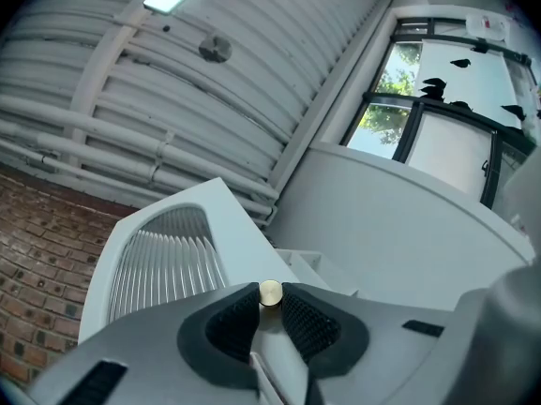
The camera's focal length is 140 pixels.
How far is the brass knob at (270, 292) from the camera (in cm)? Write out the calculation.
True size ≈ 1.7 cm
Edges: (270, 280), (270, 306)
Size in the image = 306 - 280 = 26 px
Depth = focal length * true size / size in the image = 140 * 1.7 / 26 = 9.2 cm
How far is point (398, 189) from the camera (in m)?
0.711
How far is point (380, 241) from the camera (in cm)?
73.8
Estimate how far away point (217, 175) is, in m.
0.902
